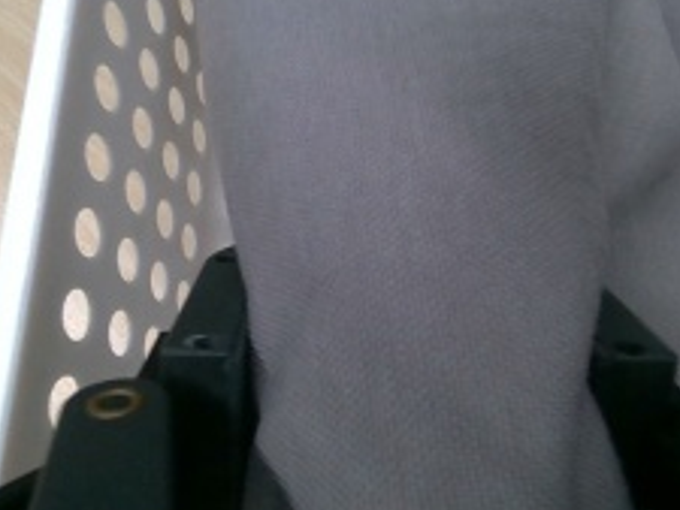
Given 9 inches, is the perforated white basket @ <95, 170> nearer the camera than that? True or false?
True.
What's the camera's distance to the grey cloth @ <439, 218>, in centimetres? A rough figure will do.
7 centimetres.
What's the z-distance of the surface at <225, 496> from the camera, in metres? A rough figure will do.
0.07 metres.
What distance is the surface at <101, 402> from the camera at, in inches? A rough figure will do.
3 inches.
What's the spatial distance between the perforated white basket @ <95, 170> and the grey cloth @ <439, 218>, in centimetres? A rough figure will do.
7 centimetres.
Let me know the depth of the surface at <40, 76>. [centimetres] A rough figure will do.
10 centimetres.
